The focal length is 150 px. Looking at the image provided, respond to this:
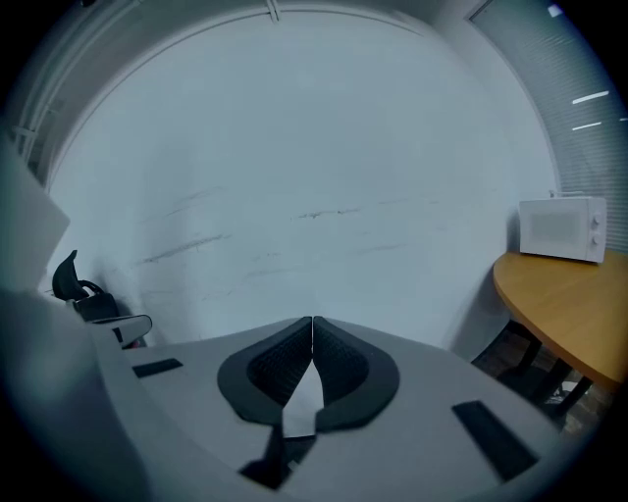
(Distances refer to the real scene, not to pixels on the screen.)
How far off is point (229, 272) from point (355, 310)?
31.7 cm

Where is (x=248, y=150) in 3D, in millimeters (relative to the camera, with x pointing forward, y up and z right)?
(281, 220, -151)

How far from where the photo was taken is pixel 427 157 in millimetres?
327

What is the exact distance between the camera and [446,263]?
371mm

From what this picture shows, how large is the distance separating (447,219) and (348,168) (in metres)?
0.339

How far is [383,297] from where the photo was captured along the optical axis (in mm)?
355

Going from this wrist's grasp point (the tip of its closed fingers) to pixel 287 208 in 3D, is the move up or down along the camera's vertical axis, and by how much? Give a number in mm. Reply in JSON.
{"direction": "up", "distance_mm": 137}

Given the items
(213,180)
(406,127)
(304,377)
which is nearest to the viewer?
(213,180)

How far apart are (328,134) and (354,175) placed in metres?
0.115

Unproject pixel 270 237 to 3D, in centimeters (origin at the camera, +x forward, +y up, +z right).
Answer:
(30.8, 2.2, -9.7)

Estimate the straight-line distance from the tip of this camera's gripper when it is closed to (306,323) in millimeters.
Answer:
9

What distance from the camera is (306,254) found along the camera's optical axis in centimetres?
32.1

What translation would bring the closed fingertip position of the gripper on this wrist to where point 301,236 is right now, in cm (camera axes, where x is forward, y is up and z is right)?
(20.9, 7.7, -2.3)

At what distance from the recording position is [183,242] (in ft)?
0.934

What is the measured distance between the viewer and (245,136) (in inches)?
10.86

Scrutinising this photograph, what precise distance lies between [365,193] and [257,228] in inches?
9.98

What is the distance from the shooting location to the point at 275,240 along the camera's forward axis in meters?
0.310

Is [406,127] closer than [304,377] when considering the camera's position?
Yes

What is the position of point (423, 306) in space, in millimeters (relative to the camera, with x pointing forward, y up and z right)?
(377, -178, 328)

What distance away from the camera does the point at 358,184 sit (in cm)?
31.6

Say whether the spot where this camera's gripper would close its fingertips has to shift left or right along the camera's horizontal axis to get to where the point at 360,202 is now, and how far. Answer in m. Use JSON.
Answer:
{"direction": "right", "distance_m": 0.108}

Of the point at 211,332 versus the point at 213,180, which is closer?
the point at 213,180

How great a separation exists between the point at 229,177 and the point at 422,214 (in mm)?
485

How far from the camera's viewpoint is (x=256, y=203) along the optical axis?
0.974 feet

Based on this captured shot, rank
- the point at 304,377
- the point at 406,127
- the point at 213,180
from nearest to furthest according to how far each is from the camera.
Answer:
1. the point at 213,180
2. the point at 406,127
3. the point at 304,377

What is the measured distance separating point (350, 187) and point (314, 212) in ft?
0.329
